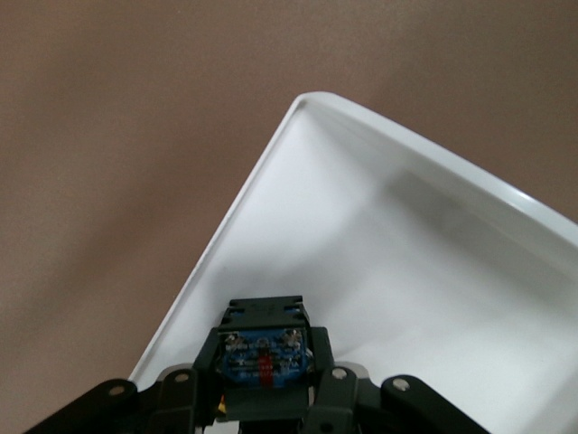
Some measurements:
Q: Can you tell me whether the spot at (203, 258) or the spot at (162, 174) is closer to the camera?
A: the spot at (203, 258)
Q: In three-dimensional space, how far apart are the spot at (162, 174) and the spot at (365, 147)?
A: about 19.8 centimeters
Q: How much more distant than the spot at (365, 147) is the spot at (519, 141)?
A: about 15.0 centimeters
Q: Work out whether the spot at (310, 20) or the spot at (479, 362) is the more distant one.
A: the spot at (310, 20)
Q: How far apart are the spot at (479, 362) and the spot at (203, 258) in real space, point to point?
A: about 13.6 centimeters
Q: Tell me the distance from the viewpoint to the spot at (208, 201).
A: about 28.8 centimeters
